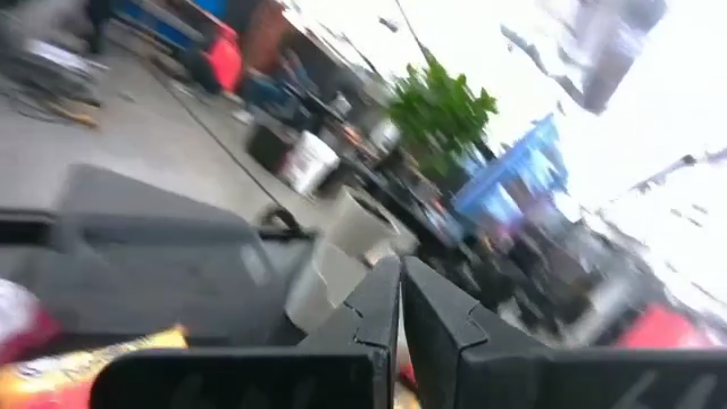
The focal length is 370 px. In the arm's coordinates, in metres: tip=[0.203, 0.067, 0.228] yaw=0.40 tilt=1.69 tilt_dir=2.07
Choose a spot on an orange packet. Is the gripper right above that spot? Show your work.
Orange packet: at (80, 364)
Spot straight below the gripper: below the picture
Error right in the picture ≈ -0.083 m
Error up in the picture ≈ 0.100 m
Picture right, in the arm's axes = (cos(yaw), sin(yaw)) = (cos(0.40), sin(0.40)) = (0.921, 0.389)
Picture up, in the arm's axes = (-sin(yaw), cos(yaw)) = (-0.389, 0.921)
Move = error right * picture right + error up * picture up = -0.083 * (0.921, 0.389) + 0.100 * (-0.389, 0.921) = (-0.115, 0.060) m
Goal = tip + move = (0.203, 0.067) + (-0.115, 0.060) = (0.088, 0.127) m
Distance to move = sqrt((-0.115)^2 + 0.060^2) = 0.130 m
Lined up (within 0.02 m)? 0.130 >= 0.02, so no
